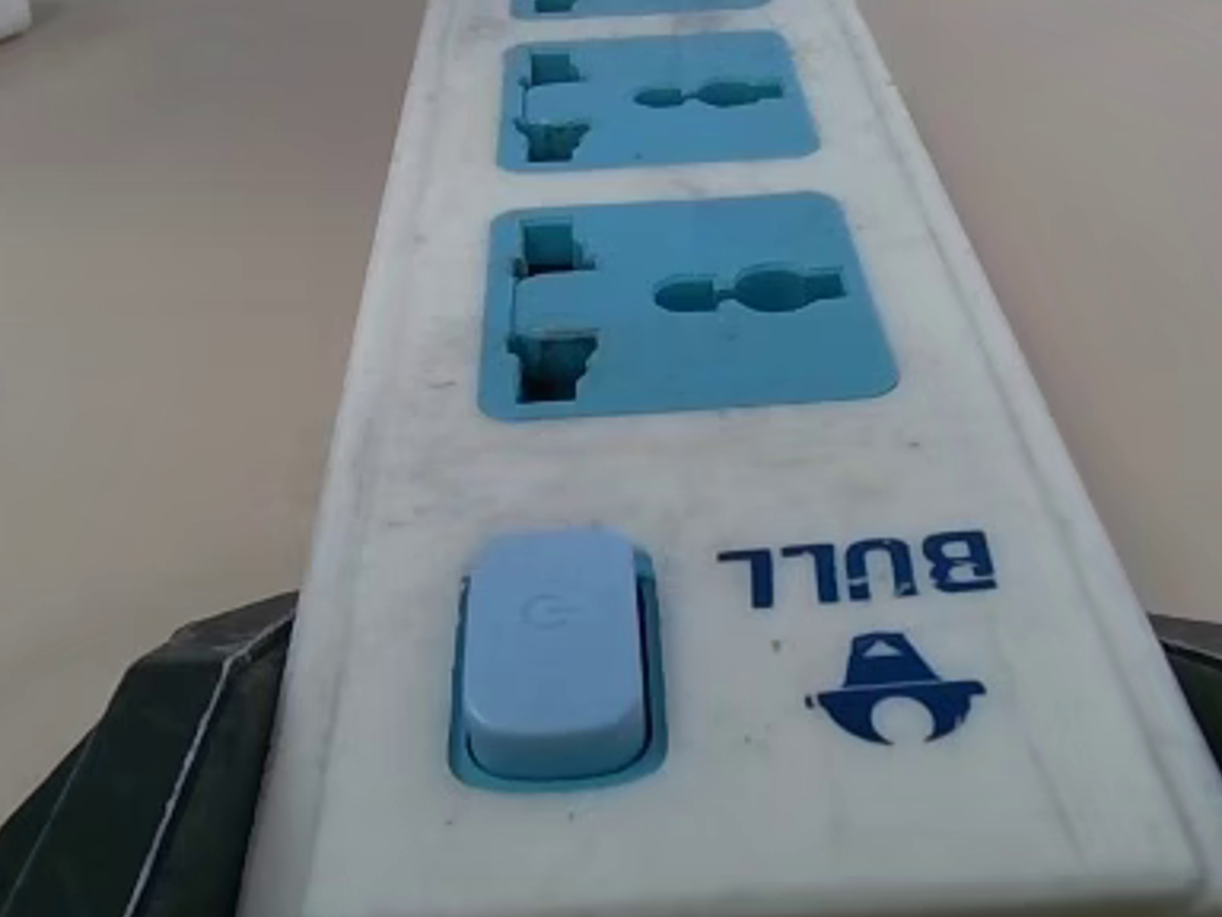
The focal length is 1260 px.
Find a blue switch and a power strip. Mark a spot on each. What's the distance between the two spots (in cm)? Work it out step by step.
Blue switch: at (548, 695), depth ≈ 6.9 cm
Power strip: at (739, 781), depth ≈ 6.8 cm
Offset in the image plane ≈ 1.1 cm
Depth offset = 6.9 - 6.8 = 0.1 cm
Distance = √(offset in the image plane² + depth offset²) = √(1.1² + 0.1²) = 1.1 cm
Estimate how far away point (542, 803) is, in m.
0.068
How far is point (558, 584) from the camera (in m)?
0.075
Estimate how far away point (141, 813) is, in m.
0.064
